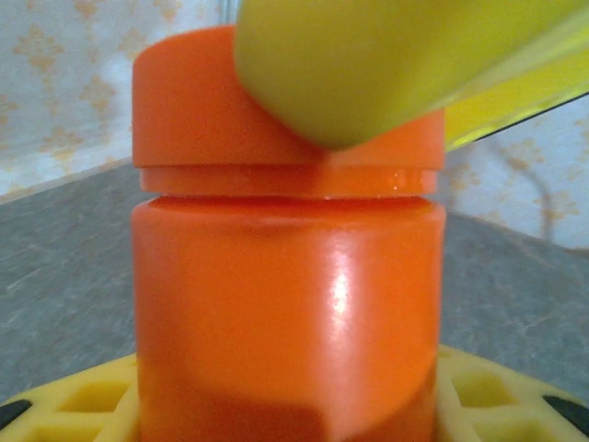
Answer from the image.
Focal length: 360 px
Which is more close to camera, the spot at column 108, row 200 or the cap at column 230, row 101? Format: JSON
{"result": "cap at column 230, row 101"}
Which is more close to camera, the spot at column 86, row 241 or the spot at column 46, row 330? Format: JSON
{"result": "spot at column 46, row 330"}
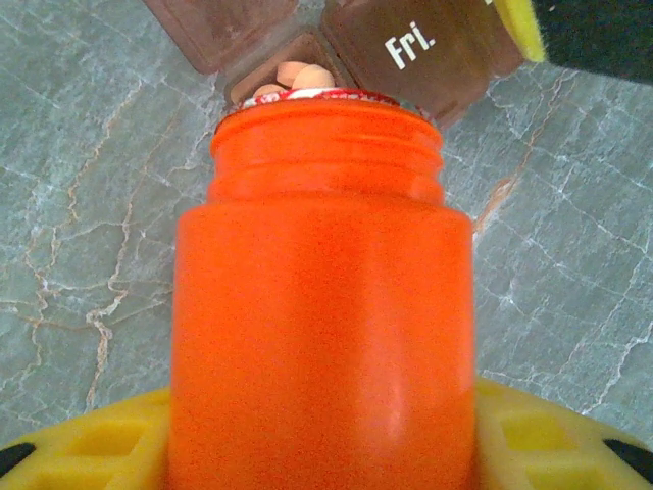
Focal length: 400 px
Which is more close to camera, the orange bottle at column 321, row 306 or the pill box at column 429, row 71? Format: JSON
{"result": "orange bottle"}
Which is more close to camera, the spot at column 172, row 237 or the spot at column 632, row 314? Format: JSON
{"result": "spot at column 172, row 237"}
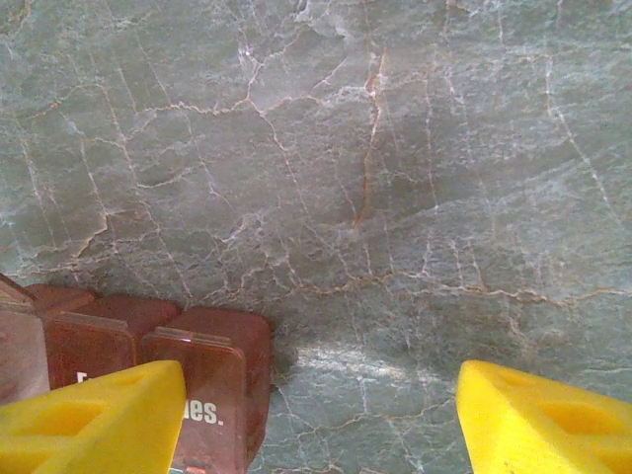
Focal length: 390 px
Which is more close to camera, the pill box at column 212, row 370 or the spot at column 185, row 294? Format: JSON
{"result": "pill box at column 212, row 370"}
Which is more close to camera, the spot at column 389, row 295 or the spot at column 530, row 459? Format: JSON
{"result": "spot at column 530, row 459"}
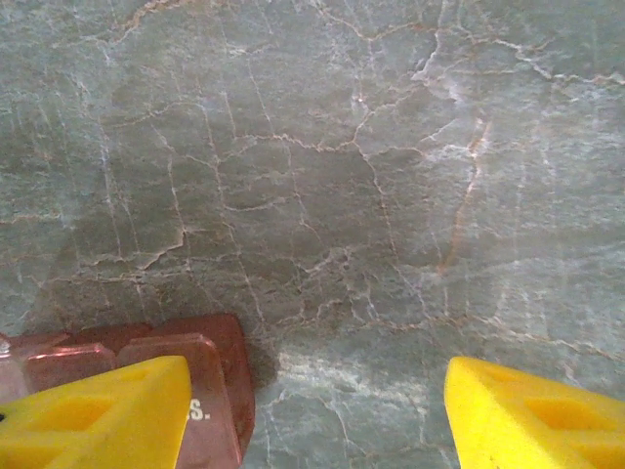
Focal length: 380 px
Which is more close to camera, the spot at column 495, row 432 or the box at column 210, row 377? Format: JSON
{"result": "spot at column 495, row 432"}
